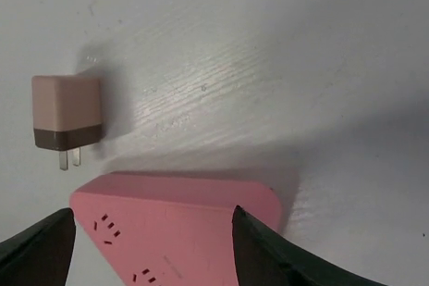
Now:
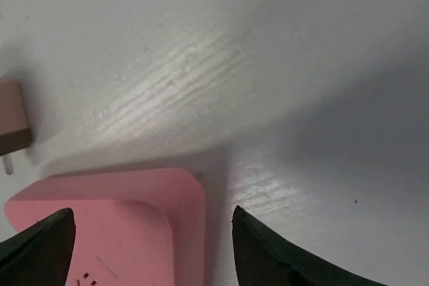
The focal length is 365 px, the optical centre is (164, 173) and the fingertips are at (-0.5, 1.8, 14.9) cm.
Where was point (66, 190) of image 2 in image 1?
[131, 188]
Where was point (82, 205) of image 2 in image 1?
[148, 204]
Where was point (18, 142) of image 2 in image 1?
[90, 136]
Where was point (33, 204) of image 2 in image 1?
[98, 197]
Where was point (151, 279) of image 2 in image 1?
[219, 283]
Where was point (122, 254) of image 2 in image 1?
[193, 256]
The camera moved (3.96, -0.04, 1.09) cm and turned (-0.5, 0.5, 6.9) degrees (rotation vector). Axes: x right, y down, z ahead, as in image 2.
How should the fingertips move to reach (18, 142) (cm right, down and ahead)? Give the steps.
In image 1: (90, 136)
Lens distortion: small
With the camera's turn undone = (90, 136) rotated by (0.5, -0.5, -6.9) degrees = (83, 142)
Parallax in x = 83 − 18 = 65 px
Pixels from centre = 83 − 164 = -81 px
Depth = (focal length × move right − pixels from centre × move ahead) ÷ parallax = (365 × 3.96 − (-81) × 1.09) ÷ 65 = (1445.4 − (-88.29)) ÷ 65 = 1533.69 ÷ 65 = 23.6 cm
Right of the camera = (x − centre x) × depth ÷ focal length = (18 − 164) × 23.6 ÷ 365 = -9.4 cm
Down from the camera = (y − centre y) × depth ÷ focal length = (142 − 173) × 23.6 ÷ 365 = -2.0 cm
From the fingertips = (right, down, depth) − fingertips = (-9.4, -2.0, 23.6) − (-0.5, 1.8, 14.9) = (-8.9, -3.8, 8.7) cm
Between the fingers? no
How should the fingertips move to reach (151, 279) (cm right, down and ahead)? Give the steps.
In image 1: (219, 283)
Lens distortion: small
With the camera's turn undone = (219, 283) rotated by (0.5, -0.5, -6.9) degrees = (228, 272)
Parallax in x = 228 − 151 = 77 px
Pixels from centre = 228 − 164 = 64 px
Depth = (focal length × move right − pixels from centre × move ahead) ÷ parallax = (365 × 3.96 − 64 × 1.09) ÷ 77 = (1445.4 − 69.76) ÷ 77 = 1375.64 ÷ 77 = 17.9 cm
Right of the camera = (x − centre x) × depth ÷ focal length = (151 − 164) × 17.9 ÷ 365 = -0.6 cm
Down from the camera = (y − centre y) × depth ÷ focal length = (279 − 173) × 17.9 ÷ 365 = 5.2 cm
From the fingertips = (right, down, depth) − fingertips = (-0.6, 5.2, 17.9) − (-0.5, 1.8, 14.9) = (-0.1, 3.4, 3.0) cm
Between the fingers? no
